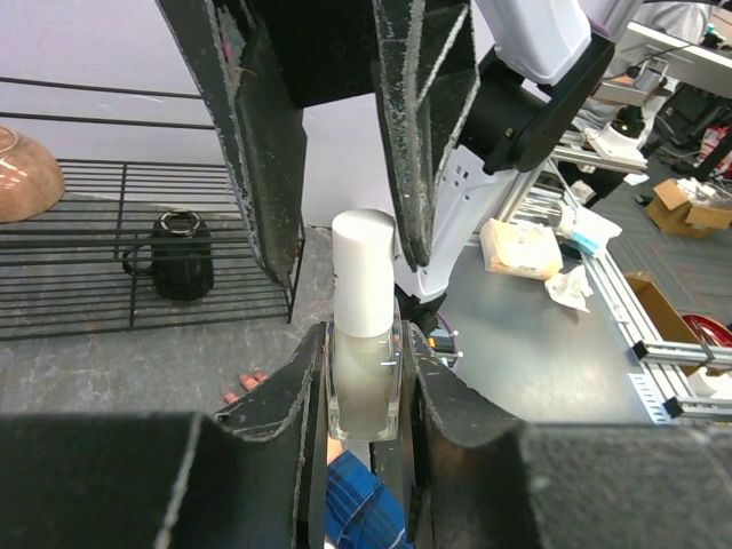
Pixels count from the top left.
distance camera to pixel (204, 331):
62 cm
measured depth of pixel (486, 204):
47 cm
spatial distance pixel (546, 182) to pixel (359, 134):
58 cm
